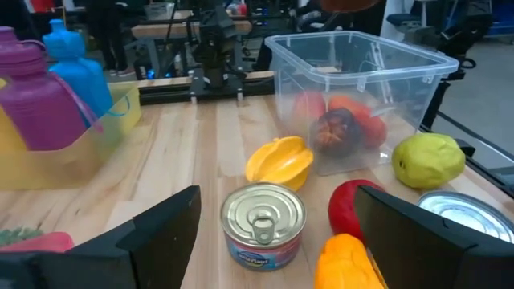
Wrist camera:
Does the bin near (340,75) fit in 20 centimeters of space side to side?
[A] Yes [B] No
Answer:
[B]
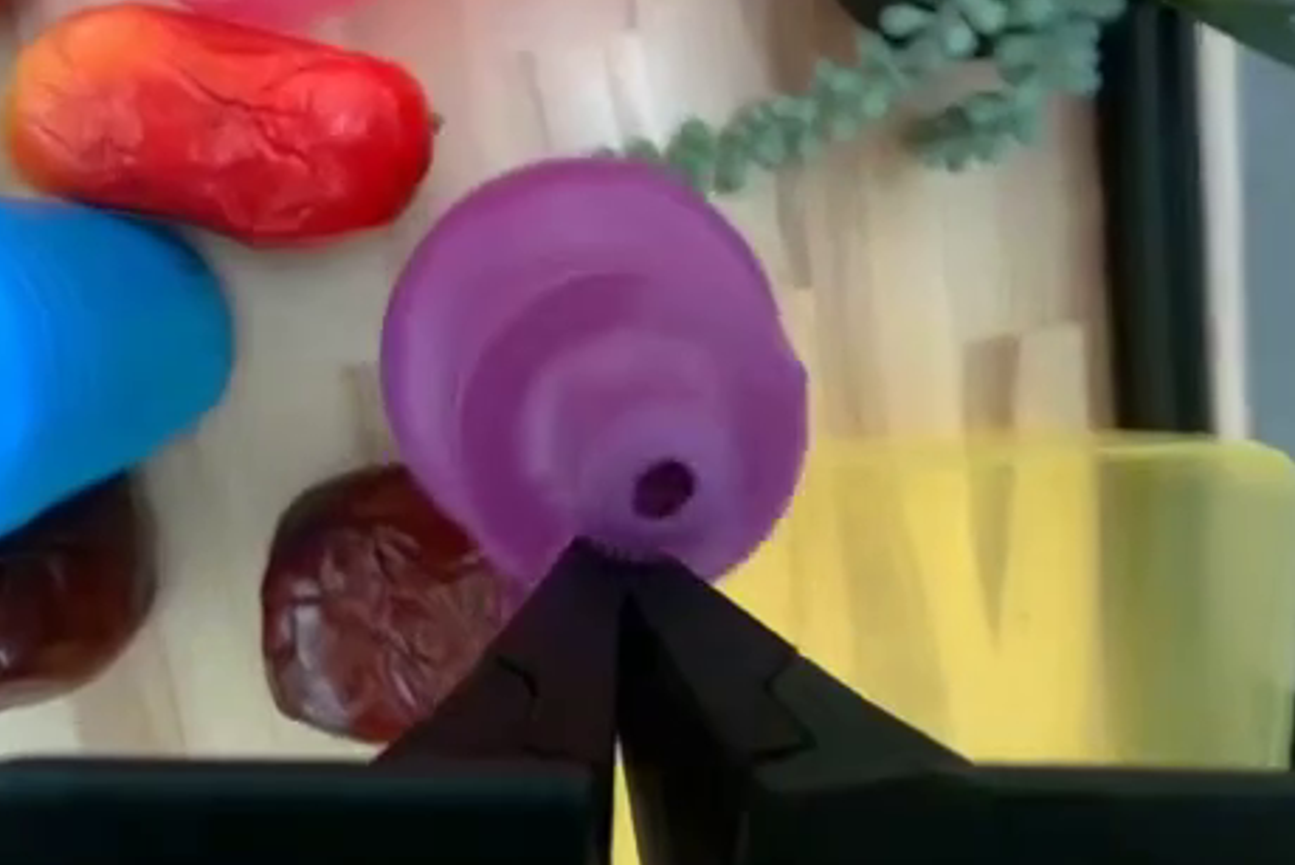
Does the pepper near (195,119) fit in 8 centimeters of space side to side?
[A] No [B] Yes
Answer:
[B]
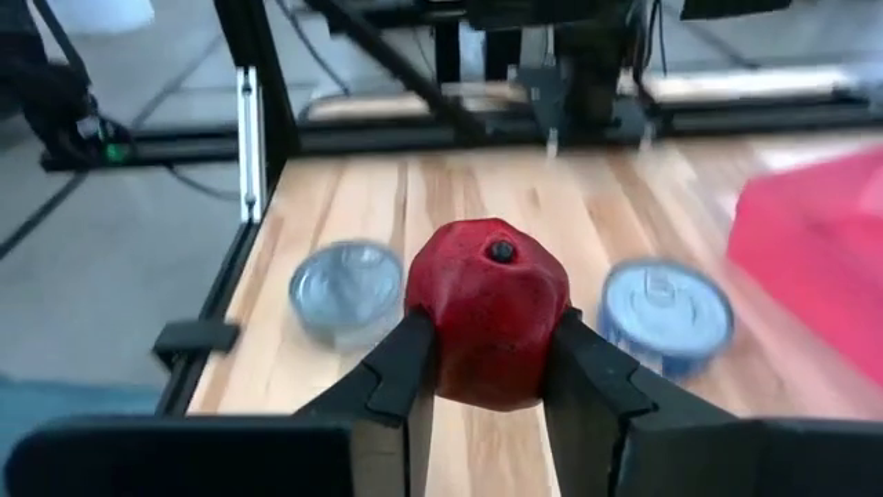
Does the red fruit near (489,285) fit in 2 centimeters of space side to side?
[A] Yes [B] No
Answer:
[B]
